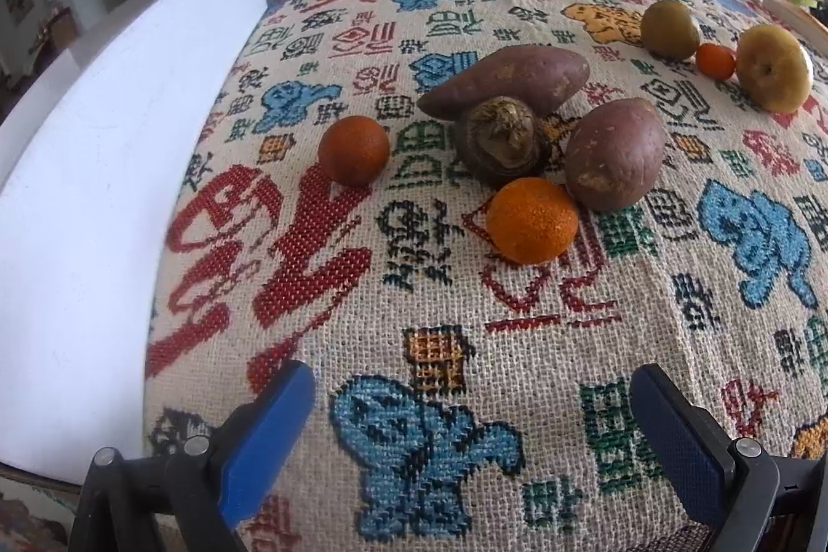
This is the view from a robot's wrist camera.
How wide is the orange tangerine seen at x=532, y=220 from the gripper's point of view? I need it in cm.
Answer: about 3.2cm
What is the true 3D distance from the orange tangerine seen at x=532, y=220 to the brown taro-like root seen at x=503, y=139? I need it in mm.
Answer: about 39mm
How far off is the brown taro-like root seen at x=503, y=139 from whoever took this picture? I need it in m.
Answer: about 0.144m
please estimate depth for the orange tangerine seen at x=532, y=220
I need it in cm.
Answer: about 12.6cm
